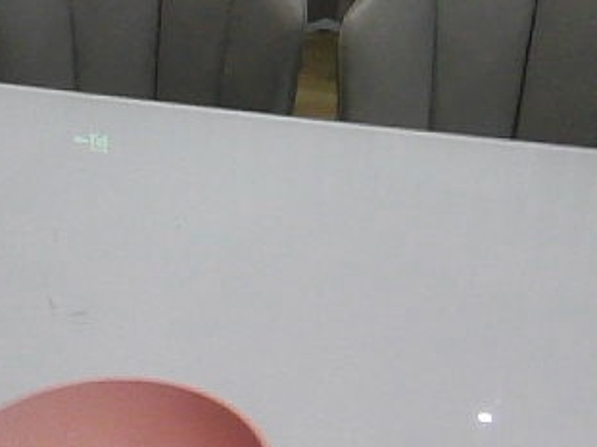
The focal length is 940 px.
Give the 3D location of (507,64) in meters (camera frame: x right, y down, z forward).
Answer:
(0.279, -0.212, 1.291)

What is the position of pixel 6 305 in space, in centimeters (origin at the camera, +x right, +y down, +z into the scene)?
(-17.9, 5.1, 57.6)

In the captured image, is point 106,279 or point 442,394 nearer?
point 442,394

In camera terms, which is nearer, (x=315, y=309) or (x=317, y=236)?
(x=315, y=309)

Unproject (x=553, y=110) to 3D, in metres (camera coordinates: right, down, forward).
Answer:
(0.338, -0.149, 1.279)

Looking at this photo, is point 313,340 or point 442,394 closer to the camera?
point 442,394

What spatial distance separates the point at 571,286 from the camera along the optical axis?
631mm

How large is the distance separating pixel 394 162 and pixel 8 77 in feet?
2.536

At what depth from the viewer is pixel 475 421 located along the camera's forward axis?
494 millimetres

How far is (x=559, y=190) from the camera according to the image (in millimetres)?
770

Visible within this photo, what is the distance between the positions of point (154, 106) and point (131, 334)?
1.331 feet

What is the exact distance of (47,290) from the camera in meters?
0.595

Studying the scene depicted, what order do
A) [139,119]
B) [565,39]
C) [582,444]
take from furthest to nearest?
[565,39] > [139,119] > [582,444]

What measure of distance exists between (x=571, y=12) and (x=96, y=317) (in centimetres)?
89.3

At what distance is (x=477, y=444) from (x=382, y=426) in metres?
0.048

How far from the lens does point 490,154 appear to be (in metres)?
0.838

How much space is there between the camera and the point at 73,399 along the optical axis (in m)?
0.406

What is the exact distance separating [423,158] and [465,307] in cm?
24.8

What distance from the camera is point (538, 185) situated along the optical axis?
2.561 feet

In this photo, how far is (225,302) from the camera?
59.1 cm

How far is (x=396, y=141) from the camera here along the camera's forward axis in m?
0.858

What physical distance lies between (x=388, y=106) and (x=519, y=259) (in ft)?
2.056

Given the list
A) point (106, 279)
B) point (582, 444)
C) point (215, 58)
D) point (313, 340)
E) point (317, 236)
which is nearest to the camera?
point (582, 444)
